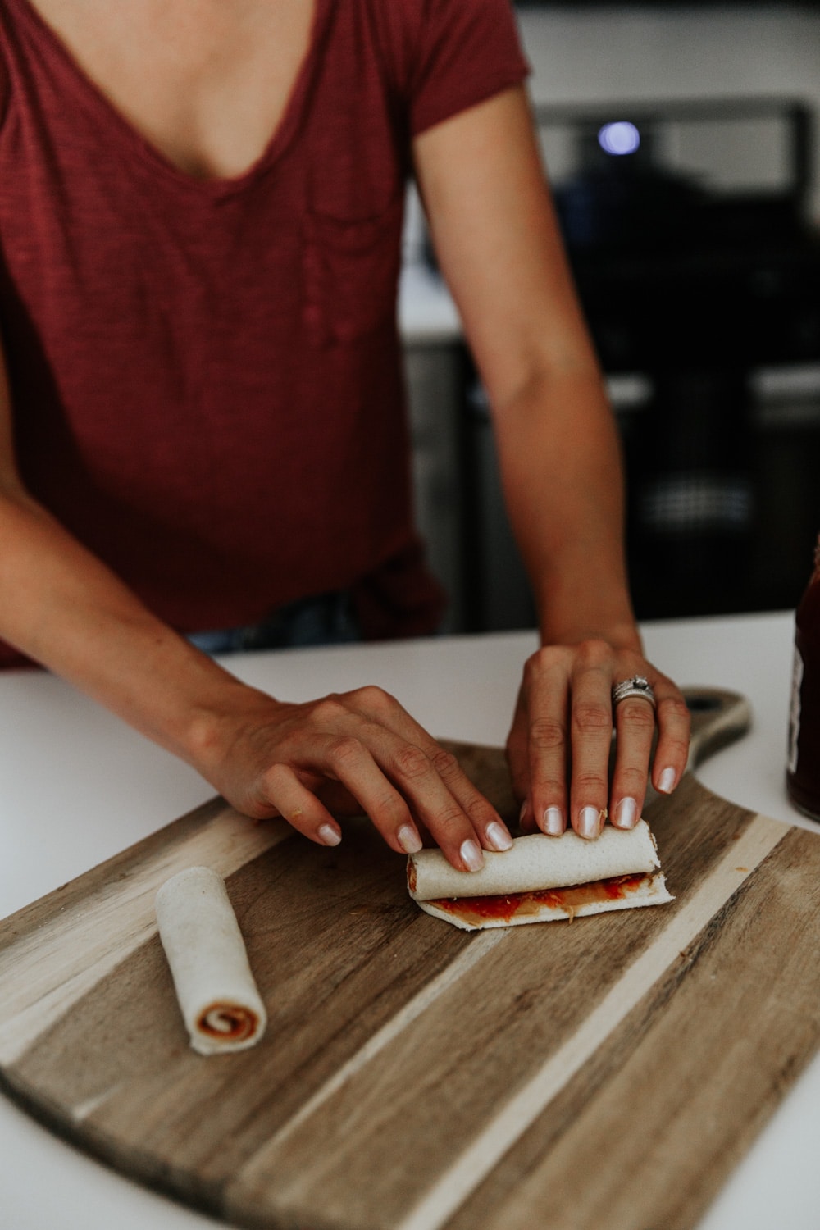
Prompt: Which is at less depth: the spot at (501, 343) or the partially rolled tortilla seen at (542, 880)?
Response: The partially rolled tortilla seen at (542, 880).

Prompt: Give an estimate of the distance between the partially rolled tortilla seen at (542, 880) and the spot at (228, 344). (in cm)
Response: 48.3 cm.

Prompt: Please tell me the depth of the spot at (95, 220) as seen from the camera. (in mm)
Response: 1085 mm.

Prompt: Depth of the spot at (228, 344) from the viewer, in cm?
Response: 115.5 cm.

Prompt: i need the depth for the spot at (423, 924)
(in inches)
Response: 32.2 in.

